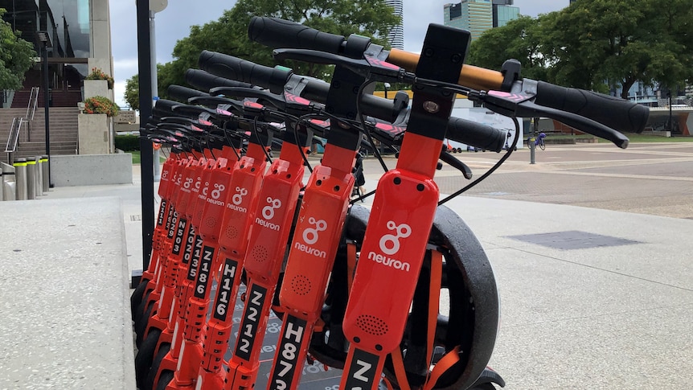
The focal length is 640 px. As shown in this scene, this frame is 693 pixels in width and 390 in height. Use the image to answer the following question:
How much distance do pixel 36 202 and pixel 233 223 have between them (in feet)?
14.9

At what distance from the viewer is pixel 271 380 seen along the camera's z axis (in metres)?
2.05

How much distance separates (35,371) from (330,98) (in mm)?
1110

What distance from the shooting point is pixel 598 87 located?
149 feet

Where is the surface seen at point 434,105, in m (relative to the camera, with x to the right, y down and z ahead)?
(0.21, -0.21, 1.54)

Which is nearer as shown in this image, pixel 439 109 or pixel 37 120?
pixel 439 109

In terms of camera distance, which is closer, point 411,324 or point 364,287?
point 364,287

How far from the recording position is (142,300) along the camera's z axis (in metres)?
4.43

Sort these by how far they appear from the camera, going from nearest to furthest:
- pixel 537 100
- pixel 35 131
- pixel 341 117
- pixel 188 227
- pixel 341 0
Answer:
pixel 537 100, pixel 341 117, pixel 188 227, pixel 35 131, pixel 341 0

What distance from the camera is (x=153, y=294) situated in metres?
4.04

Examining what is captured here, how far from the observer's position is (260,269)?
2.23m

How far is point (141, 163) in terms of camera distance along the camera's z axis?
4906 mm

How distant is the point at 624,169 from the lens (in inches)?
822

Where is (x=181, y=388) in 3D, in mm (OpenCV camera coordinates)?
(-728, 853, 2826)

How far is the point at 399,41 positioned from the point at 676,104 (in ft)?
241

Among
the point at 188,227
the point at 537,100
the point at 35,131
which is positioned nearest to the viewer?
the point at 537,100

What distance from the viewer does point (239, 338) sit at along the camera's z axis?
2.37m

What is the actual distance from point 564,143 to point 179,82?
87.9ft

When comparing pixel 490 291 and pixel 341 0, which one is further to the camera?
pixel 341 0

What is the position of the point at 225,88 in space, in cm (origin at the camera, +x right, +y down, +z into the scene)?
(-40, -35, 210)

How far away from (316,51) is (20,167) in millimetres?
11153

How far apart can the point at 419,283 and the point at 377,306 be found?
0.39 metres

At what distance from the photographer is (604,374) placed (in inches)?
135
